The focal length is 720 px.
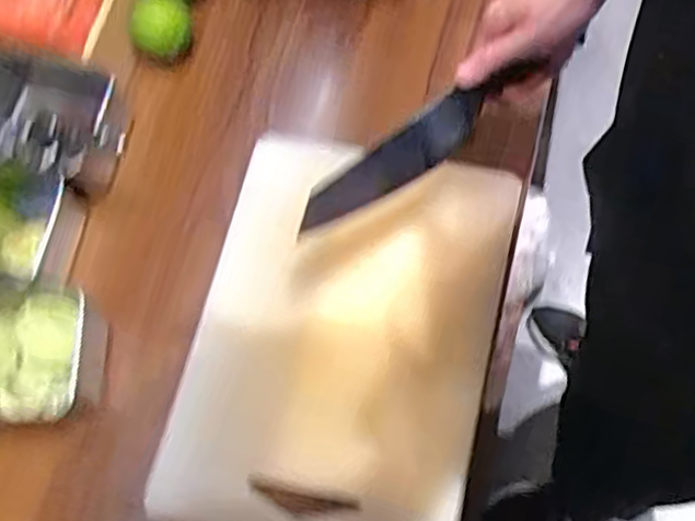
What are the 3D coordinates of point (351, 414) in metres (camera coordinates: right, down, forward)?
(0.006, 0.129, 0.598)

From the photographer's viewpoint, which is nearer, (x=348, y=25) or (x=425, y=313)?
(x=425, y=313)

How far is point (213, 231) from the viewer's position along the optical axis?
69.1 centimetres

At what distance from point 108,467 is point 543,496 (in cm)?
87.2

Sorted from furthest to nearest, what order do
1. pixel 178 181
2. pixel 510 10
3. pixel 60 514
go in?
1. pixel 178 181
2. pixel 60 514
3. pixel 510 10

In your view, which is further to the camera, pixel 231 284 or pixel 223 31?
pixel 223 31

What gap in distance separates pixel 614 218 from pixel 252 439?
919mm

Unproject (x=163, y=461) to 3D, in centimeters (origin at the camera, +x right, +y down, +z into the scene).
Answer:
(-14.3, 16.2, 59.5)

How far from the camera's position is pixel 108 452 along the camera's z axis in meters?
0.622

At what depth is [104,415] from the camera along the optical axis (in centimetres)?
63.3

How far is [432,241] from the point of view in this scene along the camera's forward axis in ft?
2.079

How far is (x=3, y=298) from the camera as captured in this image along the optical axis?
0.663 meters

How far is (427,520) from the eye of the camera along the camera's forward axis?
1.794ft

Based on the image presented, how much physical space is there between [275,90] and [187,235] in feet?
0.527

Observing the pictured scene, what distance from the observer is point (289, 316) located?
62.8 centimetres

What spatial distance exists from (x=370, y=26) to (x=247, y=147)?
0.556ft

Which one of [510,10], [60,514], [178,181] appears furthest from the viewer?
[178,181]

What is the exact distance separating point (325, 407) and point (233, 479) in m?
0.091

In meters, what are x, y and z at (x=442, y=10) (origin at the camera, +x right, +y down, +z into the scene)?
(0.097, -0.240, 0.725)

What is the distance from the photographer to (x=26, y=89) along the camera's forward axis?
74.6cm

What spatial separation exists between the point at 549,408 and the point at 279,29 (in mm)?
865

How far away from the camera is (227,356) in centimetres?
62.2

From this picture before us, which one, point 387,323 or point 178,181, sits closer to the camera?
point 387,323
